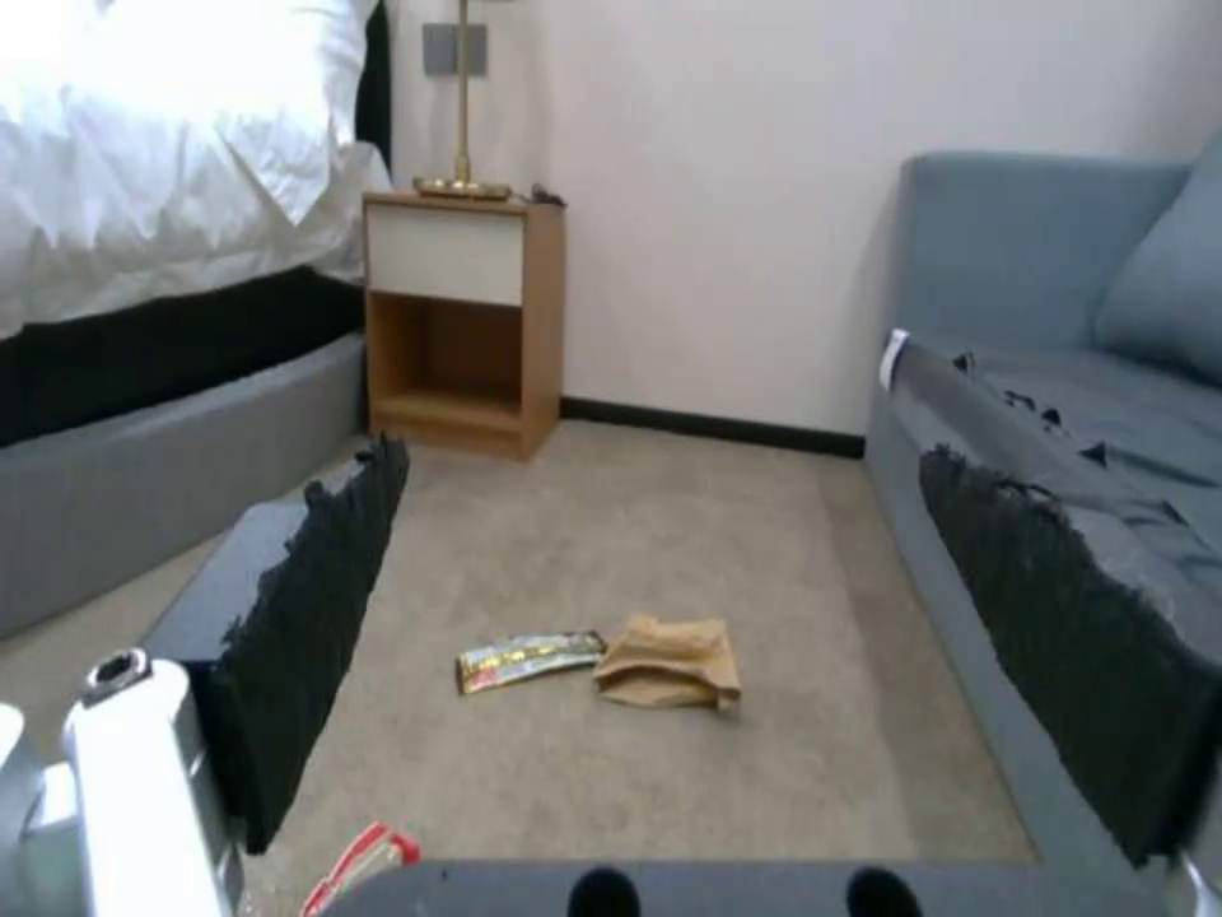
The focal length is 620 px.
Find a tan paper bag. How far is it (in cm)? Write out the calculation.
Pixel: (663, 664)
Edge pixels: (600, 661), (735, 661)
Size in the image = 735 - 600 = 135 px
True size ~ 17.1 cm
Depth = focal length * true size / size in the image = 620 * 17.1 / 135 = 78.5 cm
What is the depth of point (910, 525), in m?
1.095
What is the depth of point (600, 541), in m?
1.139
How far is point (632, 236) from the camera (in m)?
1.609
